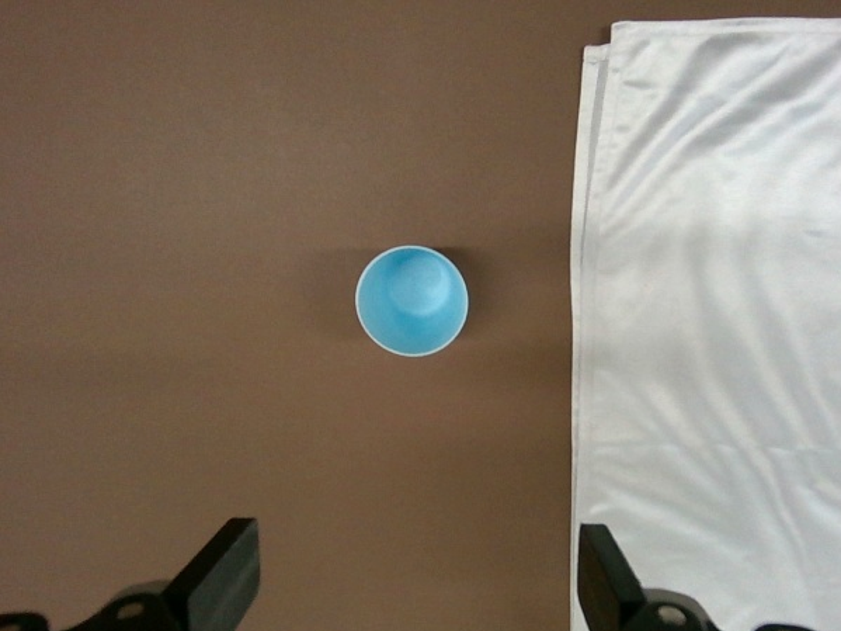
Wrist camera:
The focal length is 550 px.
What lateral offset separates the blue cup seen at (410, 291) from the gripper's fingertips? Something like 26 mm left.
how far should the hand go to the side and up or down to be in front of the cloth seen at (734, 232) Move 238 mm right and 127 mm up.
Question for the scene: gripper goes 210 mm ahead in its facing direction — is the cloth seen at (734, 232) still beyond it? (yes/no) Yes.
